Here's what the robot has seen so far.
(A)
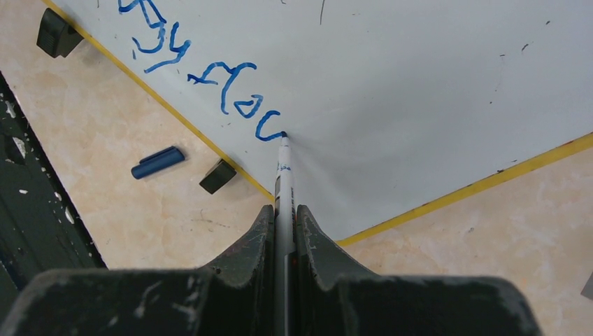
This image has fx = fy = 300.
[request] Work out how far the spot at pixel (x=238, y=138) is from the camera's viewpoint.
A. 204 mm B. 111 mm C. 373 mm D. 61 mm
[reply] A
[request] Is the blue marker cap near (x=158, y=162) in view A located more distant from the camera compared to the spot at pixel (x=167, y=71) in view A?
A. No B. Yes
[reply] B
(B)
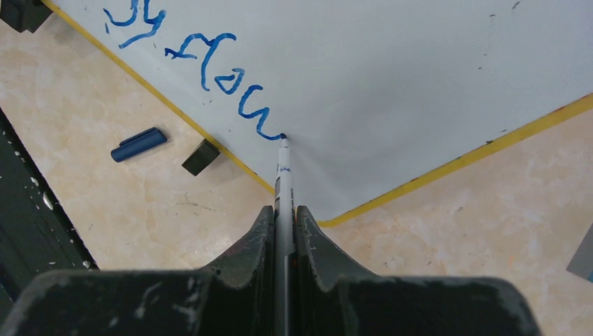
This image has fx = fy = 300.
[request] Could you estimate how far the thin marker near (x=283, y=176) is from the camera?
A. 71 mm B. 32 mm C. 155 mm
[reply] C
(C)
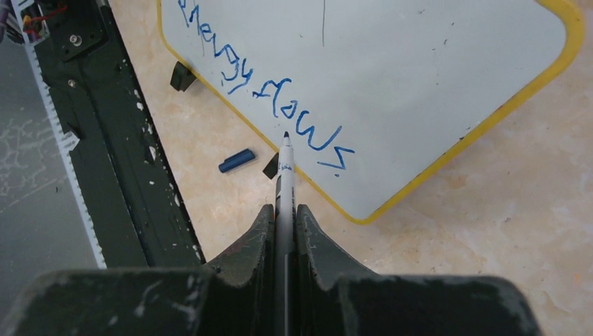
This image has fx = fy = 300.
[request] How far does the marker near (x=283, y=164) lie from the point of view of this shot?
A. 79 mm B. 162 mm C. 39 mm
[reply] B
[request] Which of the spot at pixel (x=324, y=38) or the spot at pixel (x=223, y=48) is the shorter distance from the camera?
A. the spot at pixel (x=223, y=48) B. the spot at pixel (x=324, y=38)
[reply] B
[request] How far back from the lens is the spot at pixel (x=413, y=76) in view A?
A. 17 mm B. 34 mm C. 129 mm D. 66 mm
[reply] C
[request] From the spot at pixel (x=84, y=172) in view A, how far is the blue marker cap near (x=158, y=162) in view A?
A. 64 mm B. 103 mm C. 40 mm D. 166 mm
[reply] A
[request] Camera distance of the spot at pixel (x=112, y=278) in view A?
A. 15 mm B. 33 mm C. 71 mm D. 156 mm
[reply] B
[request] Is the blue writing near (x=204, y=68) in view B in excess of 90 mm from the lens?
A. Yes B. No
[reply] A
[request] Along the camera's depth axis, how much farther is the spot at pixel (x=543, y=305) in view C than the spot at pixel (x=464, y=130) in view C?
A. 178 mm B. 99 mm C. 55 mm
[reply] B
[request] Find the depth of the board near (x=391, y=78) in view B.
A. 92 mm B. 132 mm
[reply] B
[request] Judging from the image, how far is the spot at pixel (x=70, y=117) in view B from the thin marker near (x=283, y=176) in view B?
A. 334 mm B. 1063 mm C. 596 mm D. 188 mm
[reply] D
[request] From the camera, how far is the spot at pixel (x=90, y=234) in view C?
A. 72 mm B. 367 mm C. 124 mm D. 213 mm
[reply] B
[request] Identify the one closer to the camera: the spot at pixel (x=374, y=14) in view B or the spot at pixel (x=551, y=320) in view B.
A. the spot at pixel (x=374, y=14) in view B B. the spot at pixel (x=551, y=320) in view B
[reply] A
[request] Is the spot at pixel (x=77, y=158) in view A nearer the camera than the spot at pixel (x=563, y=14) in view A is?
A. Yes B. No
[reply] B
